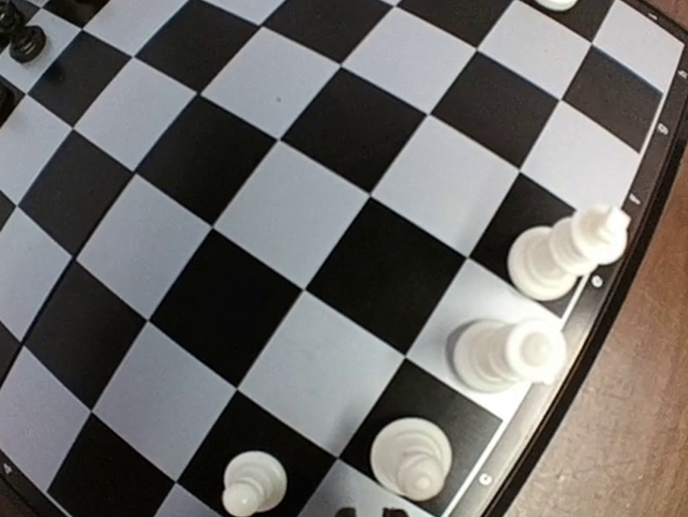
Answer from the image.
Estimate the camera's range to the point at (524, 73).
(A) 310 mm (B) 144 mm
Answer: B
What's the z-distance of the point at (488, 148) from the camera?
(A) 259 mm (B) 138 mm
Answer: B
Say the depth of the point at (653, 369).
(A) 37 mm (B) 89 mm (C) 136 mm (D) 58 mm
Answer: C
